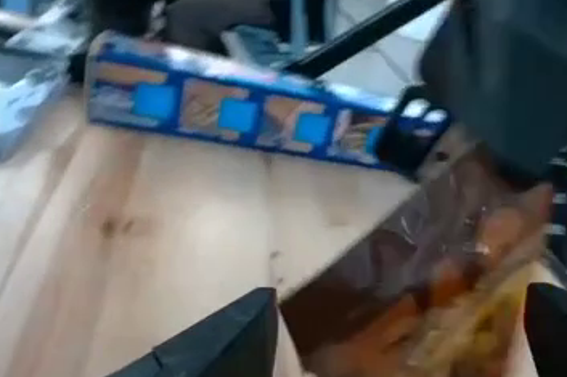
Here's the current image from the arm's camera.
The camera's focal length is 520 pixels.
Before approaching the packet at (x=444, y=307), how far must I move horizontally and vertically to be lined up in centimeters?
Right: 1.1 centimeters and down: 0.3 centimeters
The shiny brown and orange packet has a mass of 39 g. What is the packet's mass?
The packet's mass is 39 g.
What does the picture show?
A blurry wrist-camera view shows dark gripper jaws over a pale surface with a shiny brown and orange packet and a long blue patterned item further back.
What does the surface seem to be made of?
It seems to be made of light wood with visible knots.
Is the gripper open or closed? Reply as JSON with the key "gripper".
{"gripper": "open"}
